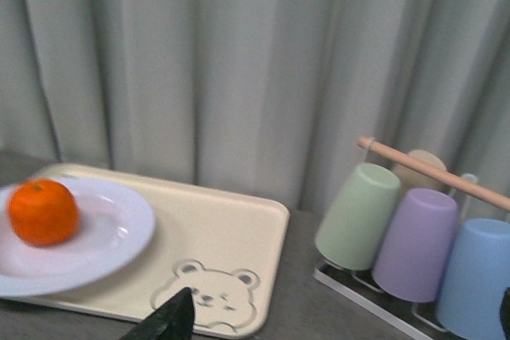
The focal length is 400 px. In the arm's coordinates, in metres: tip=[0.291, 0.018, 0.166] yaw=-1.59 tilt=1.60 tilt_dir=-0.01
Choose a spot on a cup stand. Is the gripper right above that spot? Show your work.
Cup stand: at (412, 327)
Spot straight below the gripper: below the image
Offset right in the image ~ 0.133 m
Offset up in the image ~ 0.260 m
Image right, in the arm's axes = (cos(yaw), sin(yaw)) = (cos(-1.59), sin(-1.59)) = (-0.019, -1.000)
Image up, in the arm's axes = (-sin(yaw), cos(yaw)) = (1.000, -0.019)
Move = offset right * image right + offset up * image up = 0.133 * (-0.019, -1.000) + 0.260 * (1.000, -0.019) = (0.257, -0.138) m
New position = tip + move = (0.291, 0.018) + (0.257, -0.138) = (0.548, -0.120) m
Distance to move = sqrt(0.257**2 + (-0.138)**2) = 0.292 m
Lined up (within 0.02 m)? 0.292 >= 0.02, so no
